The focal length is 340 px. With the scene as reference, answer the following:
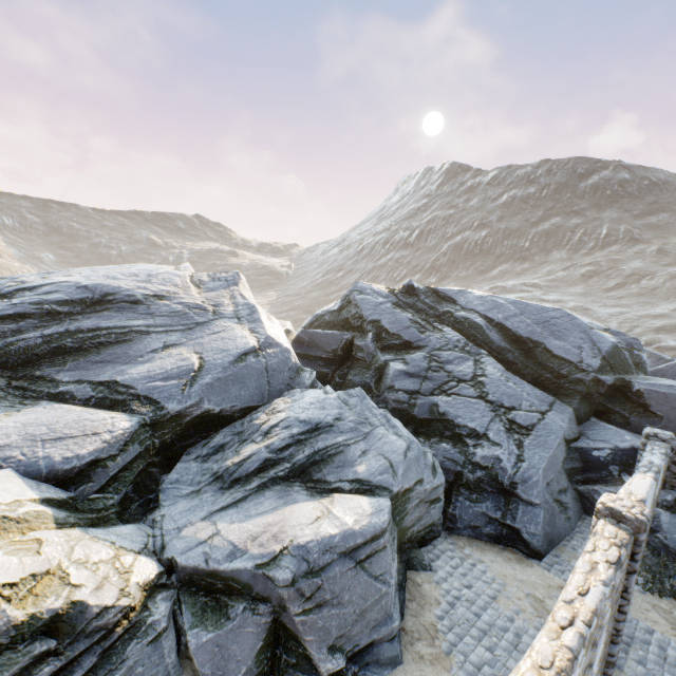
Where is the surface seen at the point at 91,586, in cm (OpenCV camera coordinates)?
(-387, 390, 530)

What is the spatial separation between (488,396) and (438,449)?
267cm

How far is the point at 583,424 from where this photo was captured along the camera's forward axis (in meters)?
12.5

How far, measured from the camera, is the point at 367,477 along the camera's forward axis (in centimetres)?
800

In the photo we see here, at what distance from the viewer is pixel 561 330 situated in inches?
575

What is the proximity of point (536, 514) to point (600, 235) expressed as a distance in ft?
258

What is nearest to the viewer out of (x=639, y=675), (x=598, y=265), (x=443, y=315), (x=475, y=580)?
(x=639, y=675)

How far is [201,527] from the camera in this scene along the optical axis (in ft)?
23.3

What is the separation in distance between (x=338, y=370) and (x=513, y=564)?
31.9 feet

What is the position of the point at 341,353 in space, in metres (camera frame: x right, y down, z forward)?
(0.18, 0.73, 16.03)

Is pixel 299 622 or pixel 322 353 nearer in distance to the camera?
pixel 299 622

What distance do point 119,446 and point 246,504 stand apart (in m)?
3.15

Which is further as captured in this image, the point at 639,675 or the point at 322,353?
the point at 322,353

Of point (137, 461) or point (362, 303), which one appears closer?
point (137, 461)

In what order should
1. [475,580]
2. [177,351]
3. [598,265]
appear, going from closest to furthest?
[475,580] < [177,351] < [598,265]

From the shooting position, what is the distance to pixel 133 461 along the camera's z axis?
27.1 feet

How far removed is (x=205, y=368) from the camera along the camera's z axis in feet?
33.7

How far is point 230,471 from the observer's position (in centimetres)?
843

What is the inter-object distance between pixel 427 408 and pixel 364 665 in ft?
22.9

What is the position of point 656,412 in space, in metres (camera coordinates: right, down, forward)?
(11.25, 2.63, 11.94)

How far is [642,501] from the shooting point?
6.91 meters

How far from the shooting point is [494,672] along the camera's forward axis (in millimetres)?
6301

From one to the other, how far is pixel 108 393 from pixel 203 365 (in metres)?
2.53
